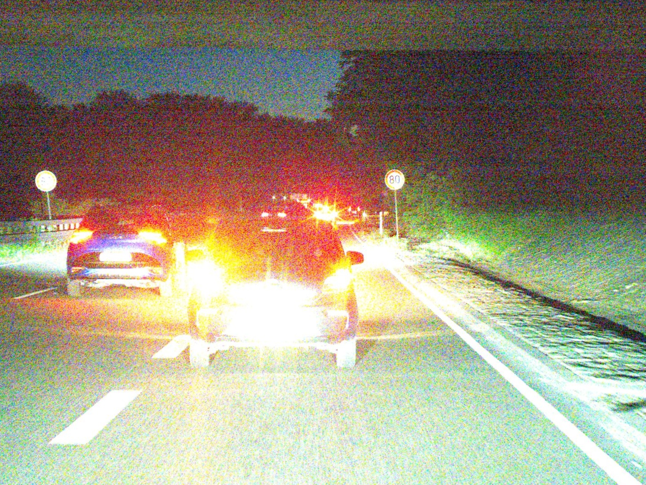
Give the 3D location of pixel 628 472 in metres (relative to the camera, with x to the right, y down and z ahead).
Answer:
(1.83, 1.37, 9.36)

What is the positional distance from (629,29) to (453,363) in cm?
2260

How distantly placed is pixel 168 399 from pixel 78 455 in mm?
2994

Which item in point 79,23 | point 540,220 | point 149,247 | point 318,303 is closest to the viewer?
point 318,303

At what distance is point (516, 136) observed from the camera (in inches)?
2763

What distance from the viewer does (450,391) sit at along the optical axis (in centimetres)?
1354

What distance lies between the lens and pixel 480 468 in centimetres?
950

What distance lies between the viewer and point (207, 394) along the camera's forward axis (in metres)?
13.3

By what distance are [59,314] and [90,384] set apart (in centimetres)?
961

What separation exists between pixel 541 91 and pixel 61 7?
42.8 metres

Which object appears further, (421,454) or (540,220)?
(540,220)

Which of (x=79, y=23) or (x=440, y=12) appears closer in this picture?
(x=440, y=12)

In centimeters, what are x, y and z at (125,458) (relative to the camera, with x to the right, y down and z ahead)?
(-126, 137, 995)

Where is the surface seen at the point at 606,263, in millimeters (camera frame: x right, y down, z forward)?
(6544, 491, 36003)

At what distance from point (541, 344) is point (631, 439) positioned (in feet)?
22.4

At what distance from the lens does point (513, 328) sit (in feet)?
65.6

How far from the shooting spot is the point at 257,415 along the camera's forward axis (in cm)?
1186

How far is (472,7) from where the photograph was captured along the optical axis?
3031 centimetres

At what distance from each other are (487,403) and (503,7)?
18.6 meters

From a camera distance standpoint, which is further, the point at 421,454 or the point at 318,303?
the point at 318,303

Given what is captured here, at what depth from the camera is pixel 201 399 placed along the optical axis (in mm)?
12907

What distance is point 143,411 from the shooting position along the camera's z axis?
12067 mm

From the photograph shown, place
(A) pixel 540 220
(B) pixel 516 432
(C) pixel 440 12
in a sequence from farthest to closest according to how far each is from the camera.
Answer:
(A) pixel 540 220 > (C) pixel 440 12 > (B) pixel 516 432
